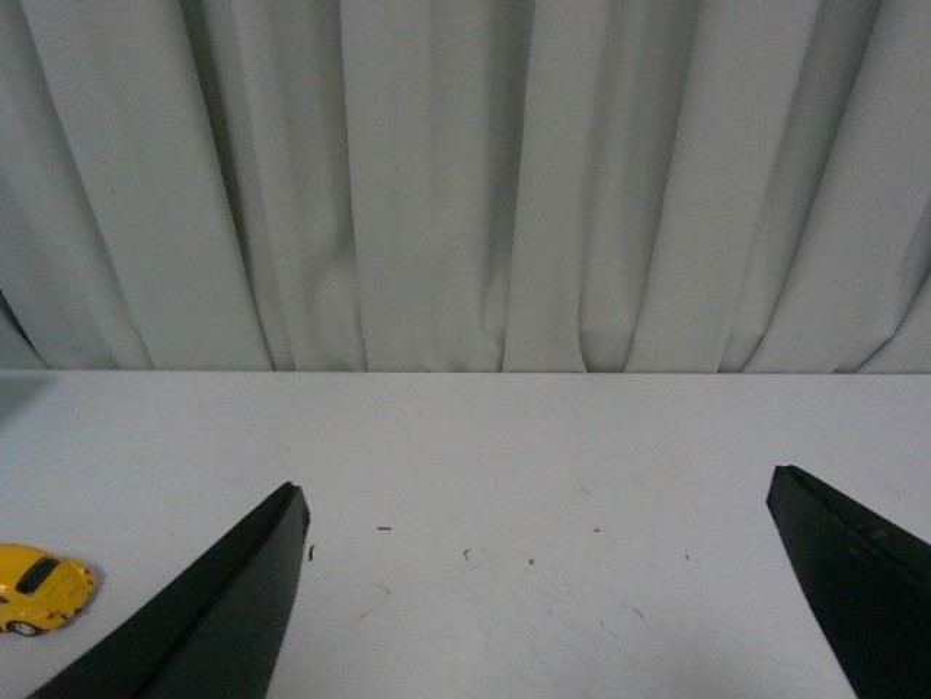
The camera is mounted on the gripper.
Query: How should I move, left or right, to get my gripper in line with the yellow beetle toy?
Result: Left, as far as I can tell.
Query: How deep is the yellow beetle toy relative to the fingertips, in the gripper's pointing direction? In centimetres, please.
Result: I'd say 15.1 cm.
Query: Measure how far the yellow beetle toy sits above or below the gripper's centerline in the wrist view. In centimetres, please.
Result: Offset is 22.2 cm down.
